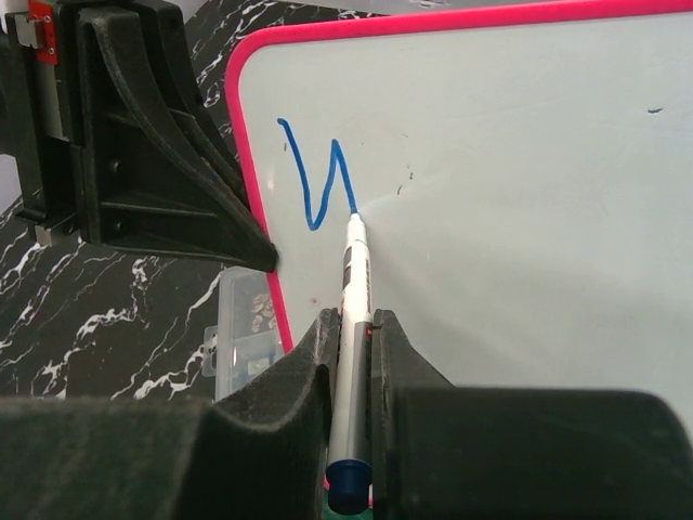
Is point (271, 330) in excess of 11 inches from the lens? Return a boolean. True
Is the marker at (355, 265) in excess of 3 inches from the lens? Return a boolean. True
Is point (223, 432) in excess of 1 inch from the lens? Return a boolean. True
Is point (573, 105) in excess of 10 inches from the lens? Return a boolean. False
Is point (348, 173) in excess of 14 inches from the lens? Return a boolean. False
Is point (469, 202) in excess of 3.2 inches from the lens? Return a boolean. True
